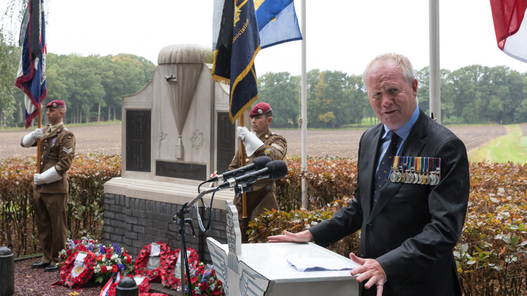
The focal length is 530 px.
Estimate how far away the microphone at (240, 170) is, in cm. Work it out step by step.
Edges: (202, 184), (269, 157)
Real size across the line of sight ≈ 33.0 cm
Size in the image = sqrt((269 - 202)^2 + (184 - 157)^2) = 72 px
Distance = focal length * real size / size in the image = 530 * 33.0 / 72 = 242.9 cm
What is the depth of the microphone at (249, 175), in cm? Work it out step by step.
Edges: (219, 185), (287, 171)
Real size across the line of sight ≈ 30.8 cm
Size in the image = sqrt((287 - 219)^2 + (185 - 171)^2) = 69 px
Distance = focal length * real size / size in the image = 530 * 30.8 / 69 = 236.6 cm
